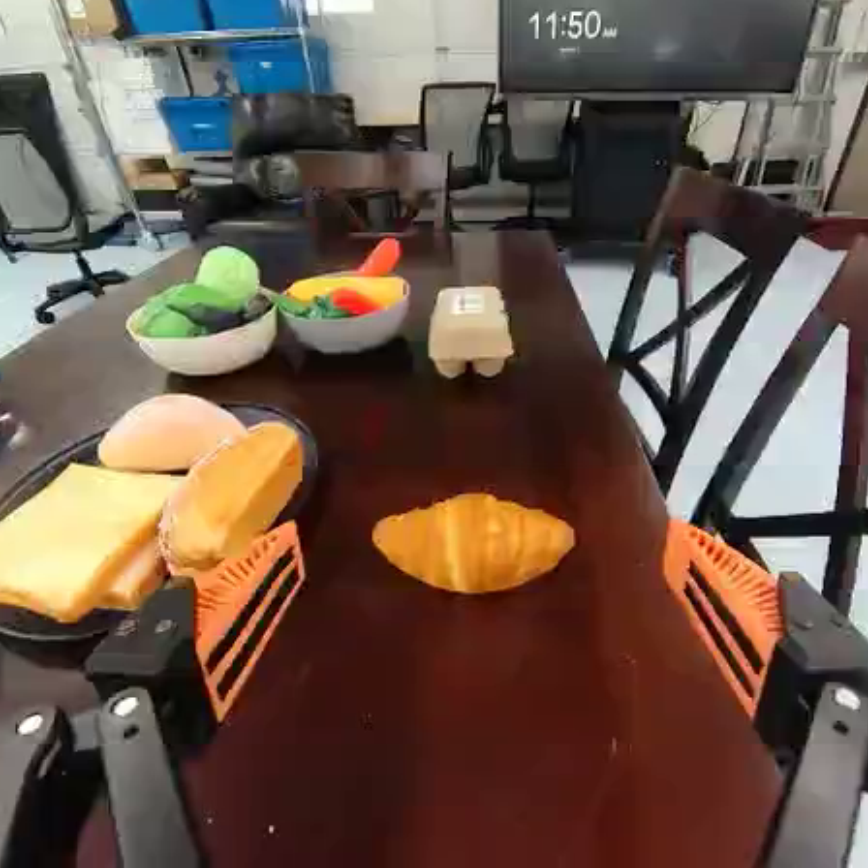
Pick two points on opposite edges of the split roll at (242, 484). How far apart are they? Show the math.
Actual span ≈ 12.8 cm
Edges: (165, 563), (295, 432)
Span in the image = √((295 − 165)² + (563 − 432)²) = 185 px
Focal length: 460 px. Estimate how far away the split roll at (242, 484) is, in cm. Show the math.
Distance from the camera = focal length × actual span / span in the image = 460 × 12.8 / 185 = 31.8 cm
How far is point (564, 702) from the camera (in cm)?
26.8
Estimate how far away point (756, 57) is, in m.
2.555
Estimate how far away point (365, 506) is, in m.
0.393
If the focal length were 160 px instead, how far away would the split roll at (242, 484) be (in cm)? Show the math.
Distance from the camera = focal length × actual span / span in the image = 160 × 12.8 / 185 = 11.1 cm
